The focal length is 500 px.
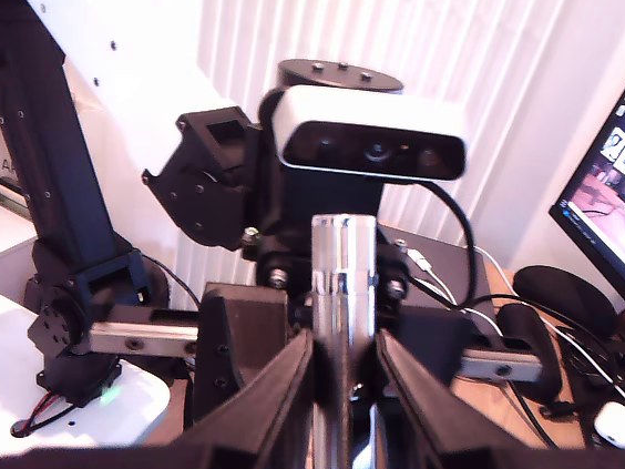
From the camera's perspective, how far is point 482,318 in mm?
743

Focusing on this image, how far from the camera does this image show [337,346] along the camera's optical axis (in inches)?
4.44

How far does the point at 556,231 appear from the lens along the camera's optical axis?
0.946 metres

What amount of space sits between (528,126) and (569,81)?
3.76 inches

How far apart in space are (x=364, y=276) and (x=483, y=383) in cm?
59.2

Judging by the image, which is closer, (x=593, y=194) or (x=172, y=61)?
(x=172, y=61)

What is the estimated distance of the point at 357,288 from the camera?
0.113 metres

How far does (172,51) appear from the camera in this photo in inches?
12.22

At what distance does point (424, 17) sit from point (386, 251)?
2.453 ft

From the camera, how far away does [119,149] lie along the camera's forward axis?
1.035 metres

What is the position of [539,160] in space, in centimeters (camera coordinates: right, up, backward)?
(41.3, 13.6, -90.5)

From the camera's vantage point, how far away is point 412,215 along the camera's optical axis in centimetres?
98.5

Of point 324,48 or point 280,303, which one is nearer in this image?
point 280,303

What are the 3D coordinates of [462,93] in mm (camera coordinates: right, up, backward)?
(266, 250, -885)

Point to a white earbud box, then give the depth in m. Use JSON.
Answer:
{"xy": [616, 424], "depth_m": 0.582}

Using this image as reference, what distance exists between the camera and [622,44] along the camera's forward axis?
2.588 ft

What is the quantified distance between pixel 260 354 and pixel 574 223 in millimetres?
782

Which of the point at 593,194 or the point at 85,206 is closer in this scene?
the point at 85,206
